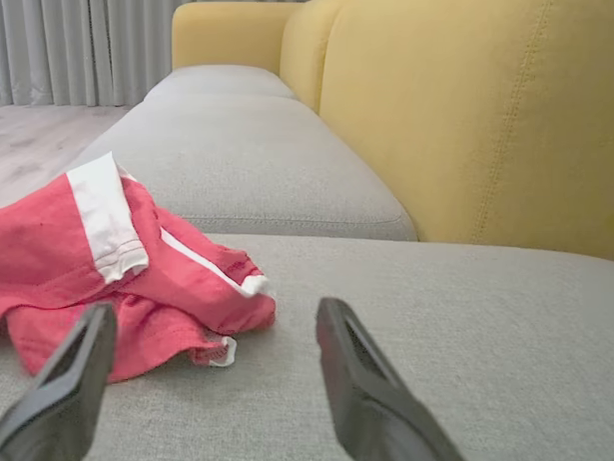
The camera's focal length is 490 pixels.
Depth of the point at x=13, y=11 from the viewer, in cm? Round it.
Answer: 321 centimeters
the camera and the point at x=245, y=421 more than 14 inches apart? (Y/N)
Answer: N
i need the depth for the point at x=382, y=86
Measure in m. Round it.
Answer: 1.01 meters
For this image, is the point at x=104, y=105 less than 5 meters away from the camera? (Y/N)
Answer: Y
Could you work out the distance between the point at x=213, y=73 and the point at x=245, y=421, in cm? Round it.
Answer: 213 centimeters
